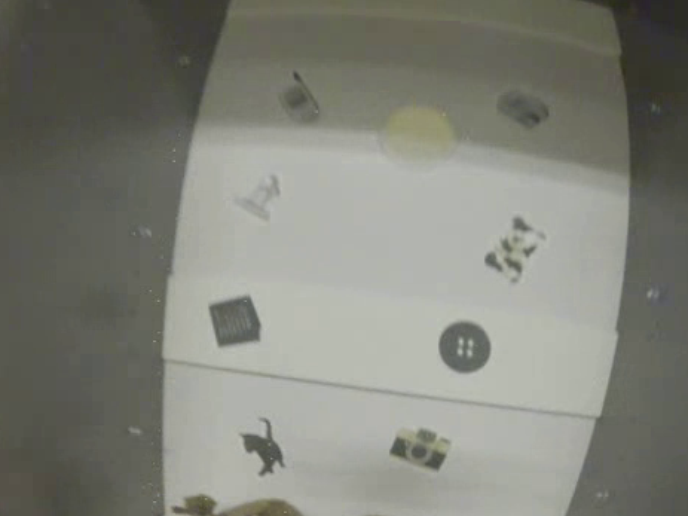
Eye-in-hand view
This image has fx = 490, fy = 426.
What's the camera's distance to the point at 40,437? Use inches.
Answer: 8.5
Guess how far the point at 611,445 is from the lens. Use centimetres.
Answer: 28.8
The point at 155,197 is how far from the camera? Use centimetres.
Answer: 34.4
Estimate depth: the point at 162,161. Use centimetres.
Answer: 34.8
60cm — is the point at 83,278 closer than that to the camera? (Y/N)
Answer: Y
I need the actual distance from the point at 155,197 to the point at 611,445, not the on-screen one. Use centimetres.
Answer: 39.2
